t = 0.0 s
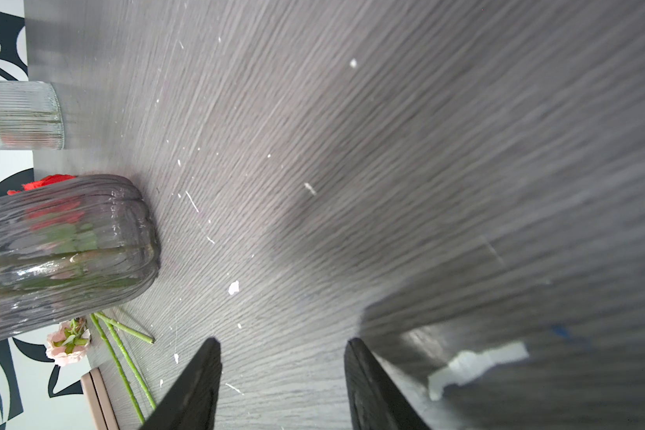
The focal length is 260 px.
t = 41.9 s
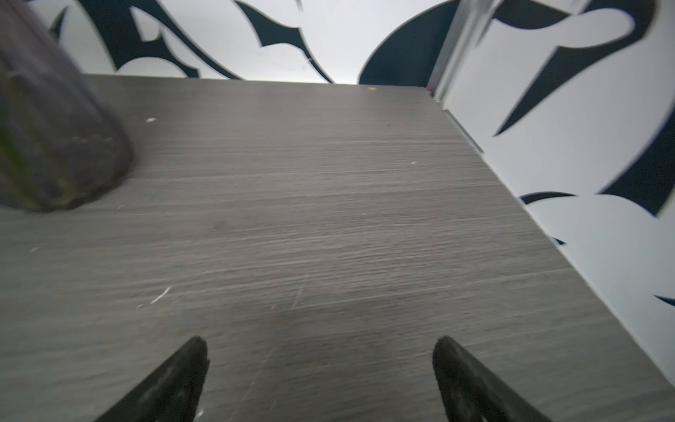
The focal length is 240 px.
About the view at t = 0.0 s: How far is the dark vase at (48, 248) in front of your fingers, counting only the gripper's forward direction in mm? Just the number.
77
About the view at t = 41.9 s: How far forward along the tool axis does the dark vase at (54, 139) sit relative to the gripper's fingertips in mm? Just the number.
105
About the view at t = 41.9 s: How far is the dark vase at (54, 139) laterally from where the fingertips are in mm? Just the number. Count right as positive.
-184
